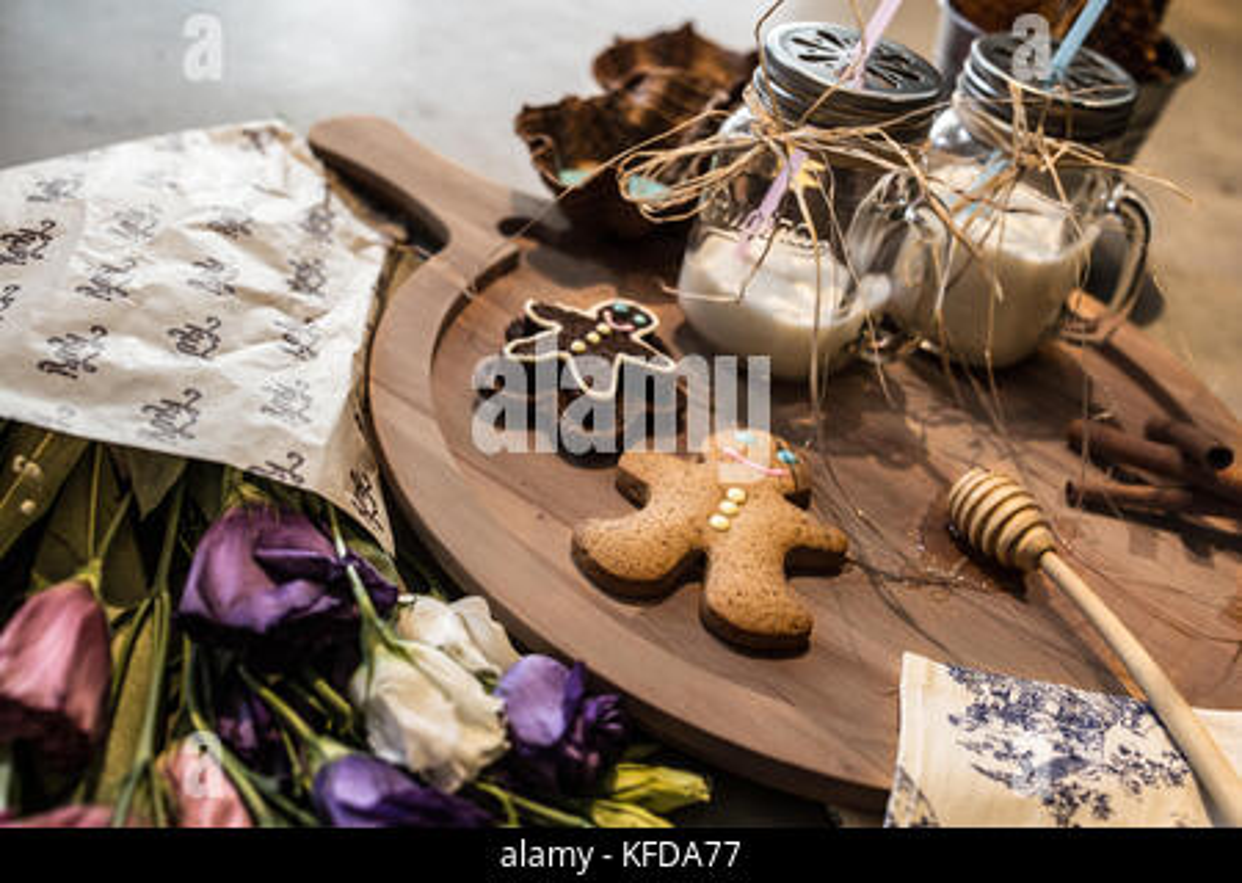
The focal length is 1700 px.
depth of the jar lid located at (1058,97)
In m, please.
About 0.661 m.
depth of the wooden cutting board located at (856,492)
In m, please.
About 0.665 m.
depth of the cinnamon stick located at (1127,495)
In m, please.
About 0.678 m.
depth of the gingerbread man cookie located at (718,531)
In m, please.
About 0.609 m.
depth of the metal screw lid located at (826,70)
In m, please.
About 0.638 m.
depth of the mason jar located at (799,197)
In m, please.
About 0.628 m.
